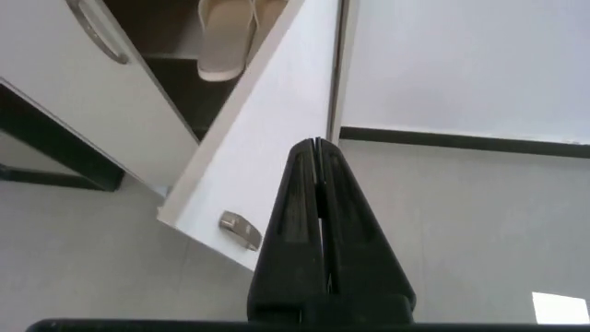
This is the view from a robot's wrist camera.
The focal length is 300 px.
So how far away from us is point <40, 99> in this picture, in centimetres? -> 56.4
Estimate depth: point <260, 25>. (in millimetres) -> 480
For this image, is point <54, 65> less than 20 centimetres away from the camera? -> No.
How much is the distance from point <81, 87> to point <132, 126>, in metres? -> 0.127
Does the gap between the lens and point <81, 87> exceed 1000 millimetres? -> No.
